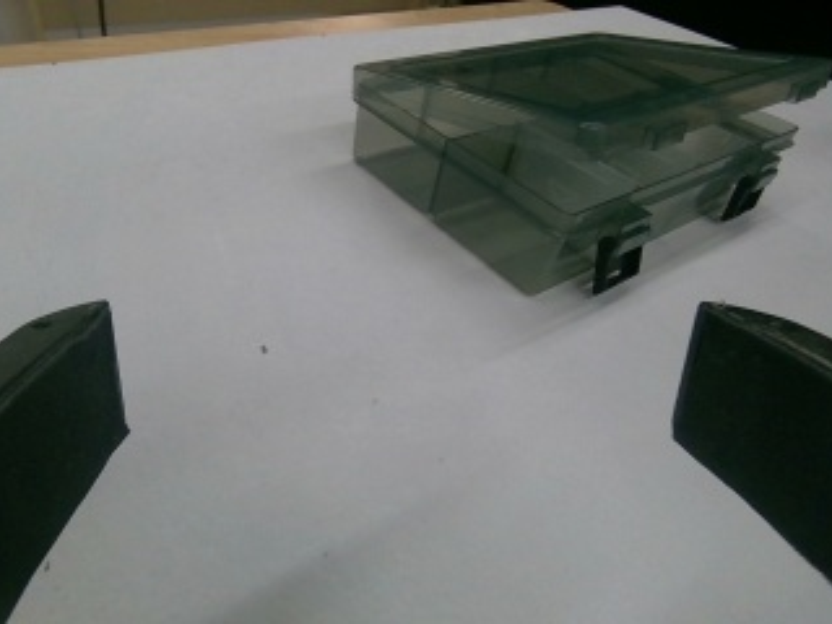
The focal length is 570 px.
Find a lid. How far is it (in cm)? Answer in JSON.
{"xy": [578, 71], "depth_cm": 33.1}
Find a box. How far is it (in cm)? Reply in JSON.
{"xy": [565, 144], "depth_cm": 24.2}
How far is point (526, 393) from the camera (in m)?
0.19
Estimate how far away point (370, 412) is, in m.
0.18
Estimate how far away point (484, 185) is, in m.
0.23
